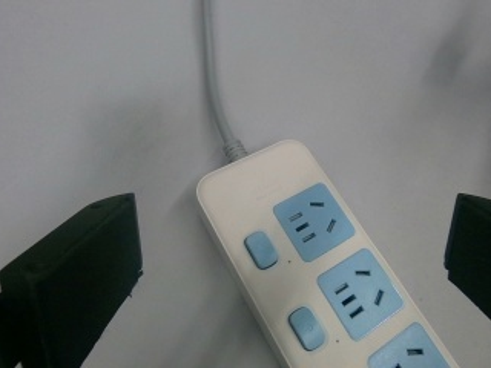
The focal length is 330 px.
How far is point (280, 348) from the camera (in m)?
0.15
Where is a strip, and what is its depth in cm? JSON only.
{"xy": [321, 259], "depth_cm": 16.6}
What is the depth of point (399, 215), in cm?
21.4
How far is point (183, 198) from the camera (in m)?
0.20
